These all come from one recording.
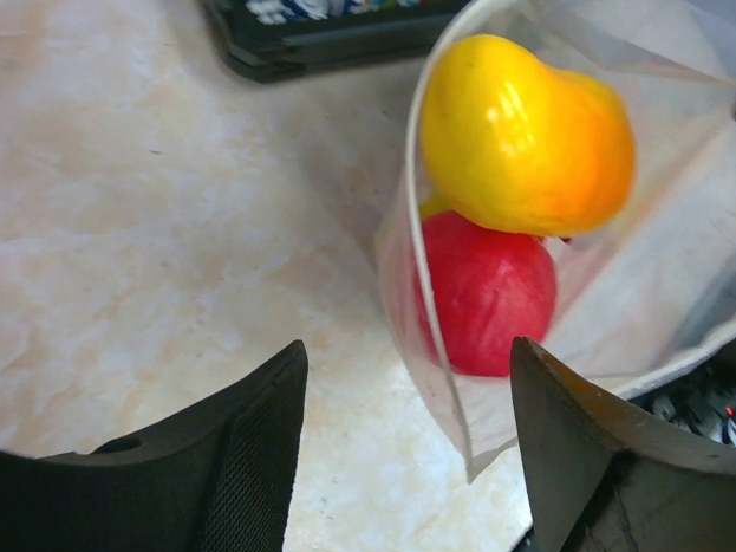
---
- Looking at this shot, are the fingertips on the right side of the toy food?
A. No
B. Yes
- A. No
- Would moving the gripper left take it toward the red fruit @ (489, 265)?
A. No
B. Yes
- A. No
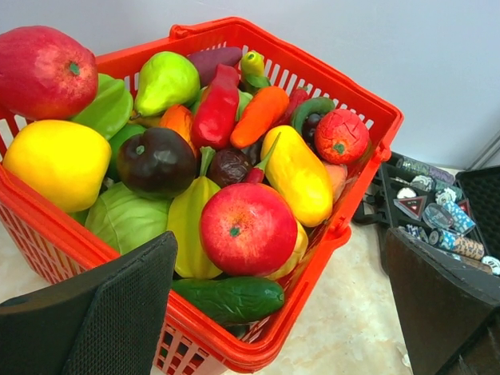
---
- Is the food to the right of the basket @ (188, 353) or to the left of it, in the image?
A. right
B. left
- B. left
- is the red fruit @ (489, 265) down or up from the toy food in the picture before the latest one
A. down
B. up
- A. down
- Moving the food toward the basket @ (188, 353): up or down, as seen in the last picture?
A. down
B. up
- A. down
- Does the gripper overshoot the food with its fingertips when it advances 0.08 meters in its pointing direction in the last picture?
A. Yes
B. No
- B. No
